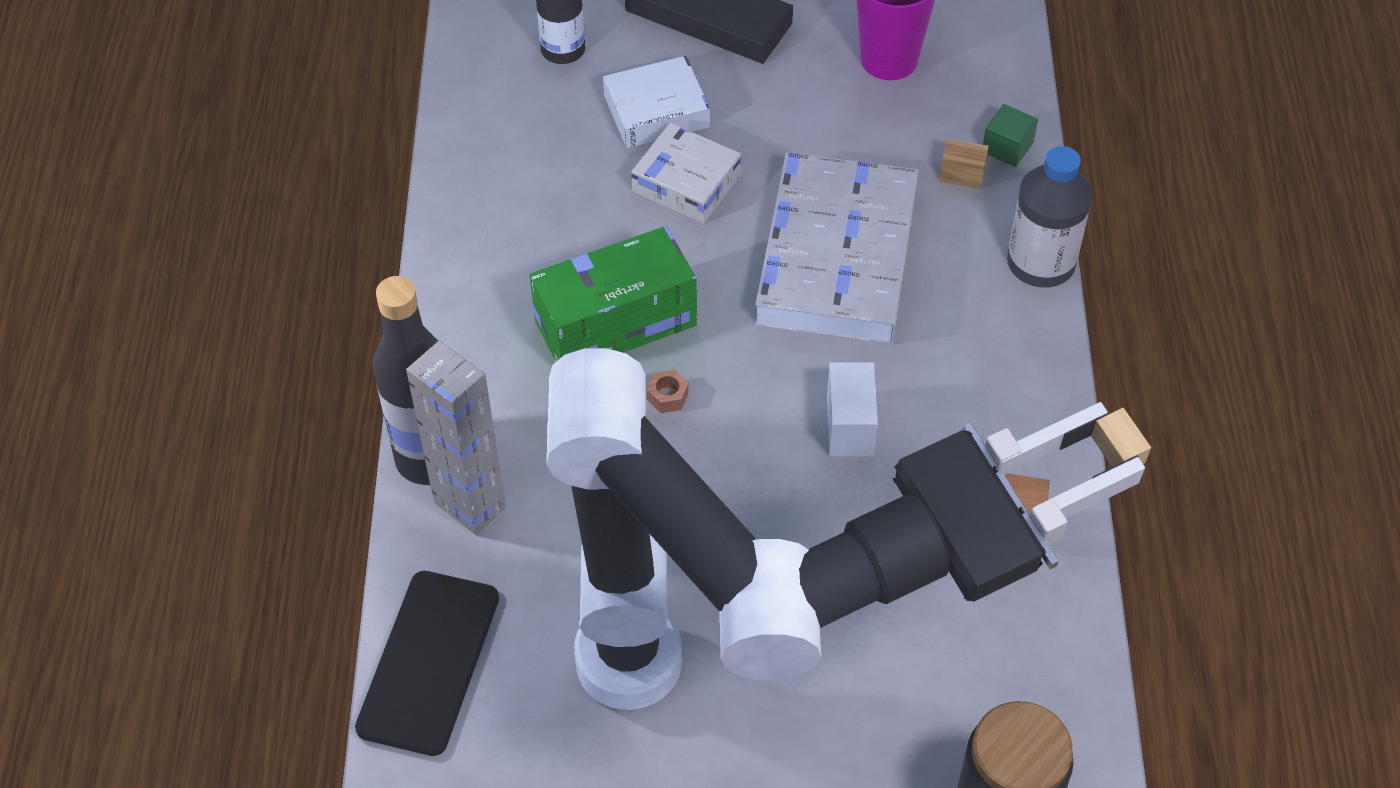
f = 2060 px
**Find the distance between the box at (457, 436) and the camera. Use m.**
~1.60 meters

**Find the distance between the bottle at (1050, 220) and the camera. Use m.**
~1.80 meters

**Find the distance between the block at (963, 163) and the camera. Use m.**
~1.92 meters

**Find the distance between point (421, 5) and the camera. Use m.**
~3.16 meters

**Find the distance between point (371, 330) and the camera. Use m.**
~2.81 meters

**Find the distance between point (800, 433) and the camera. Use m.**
~1.78 meters

